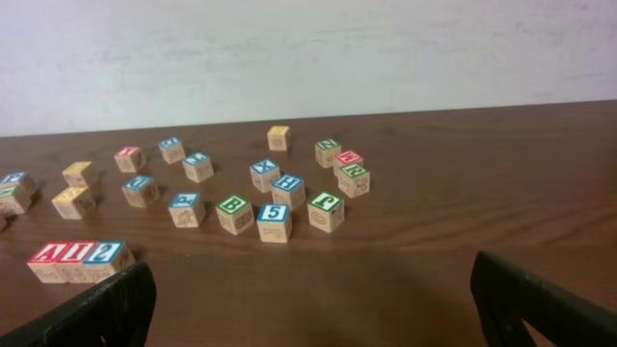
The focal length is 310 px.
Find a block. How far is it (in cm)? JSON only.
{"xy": [234, 208], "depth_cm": 34.7}
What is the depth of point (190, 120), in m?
0.63
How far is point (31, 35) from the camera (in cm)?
55.5
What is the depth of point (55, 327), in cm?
6.3
